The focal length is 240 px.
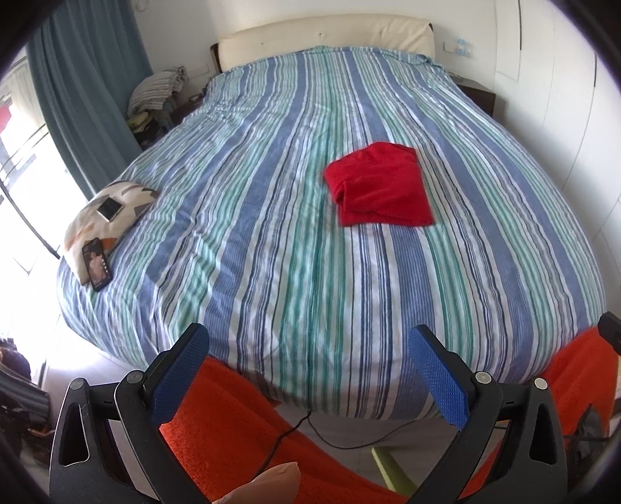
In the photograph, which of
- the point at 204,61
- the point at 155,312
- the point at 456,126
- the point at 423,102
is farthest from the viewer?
the point at 204,61

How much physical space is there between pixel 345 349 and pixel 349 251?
0.548ft

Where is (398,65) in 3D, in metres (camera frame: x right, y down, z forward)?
(0.554, -1.147, 1.021)

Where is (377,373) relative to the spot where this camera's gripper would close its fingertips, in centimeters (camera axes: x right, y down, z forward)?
(9.8, 13.0, 16.1)

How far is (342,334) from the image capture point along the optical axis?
0.320 m

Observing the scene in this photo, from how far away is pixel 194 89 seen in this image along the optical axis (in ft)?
5.380

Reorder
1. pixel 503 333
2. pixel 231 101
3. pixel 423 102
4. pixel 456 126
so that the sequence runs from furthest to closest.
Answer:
pixel 231 101
pixel 423 102
pixel 456 126
pixel 503 333

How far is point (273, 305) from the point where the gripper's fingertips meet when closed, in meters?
0.239

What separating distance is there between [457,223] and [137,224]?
0.809 metres

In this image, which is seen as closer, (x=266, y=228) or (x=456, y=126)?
(x=266, y=228)

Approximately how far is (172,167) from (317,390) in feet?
2.776

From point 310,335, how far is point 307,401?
110 mm

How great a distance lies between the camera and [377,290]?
346mm

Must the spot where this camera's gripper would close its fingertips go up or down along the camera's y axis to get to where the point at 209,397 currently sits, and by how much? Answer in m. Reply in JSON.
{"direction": "down", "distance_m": 0.127}

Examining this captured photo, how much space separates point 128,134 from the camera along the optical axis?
130.8 centimetres

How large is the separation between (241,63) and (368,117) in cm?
131.2

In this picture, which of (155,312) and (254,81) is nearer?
(155,312)

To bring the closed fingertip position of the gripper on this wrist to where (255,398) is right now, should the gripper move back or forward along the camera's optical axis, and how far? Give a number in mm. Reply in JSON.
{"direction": "forward", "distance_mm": 138}

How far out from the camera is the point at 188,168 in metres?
0.701

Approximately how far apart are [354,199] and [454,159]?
341 millimetres

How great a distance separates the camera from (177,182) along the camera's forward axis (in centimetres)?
64.6

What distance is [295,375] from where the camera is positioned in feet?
1.051

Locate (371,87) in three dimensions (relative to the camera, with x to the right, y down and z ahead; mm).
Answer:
(331, -856, 967)

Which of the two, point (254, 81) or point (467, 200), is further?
point (254, 81)

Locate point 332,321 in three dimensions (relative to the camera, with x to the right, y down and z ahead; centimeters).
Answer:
(3.7, 9.7, 33.4)

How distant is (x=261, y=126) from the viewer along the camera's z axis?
0.803 meters

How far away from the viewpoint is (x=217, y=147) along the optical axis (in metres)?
0.758
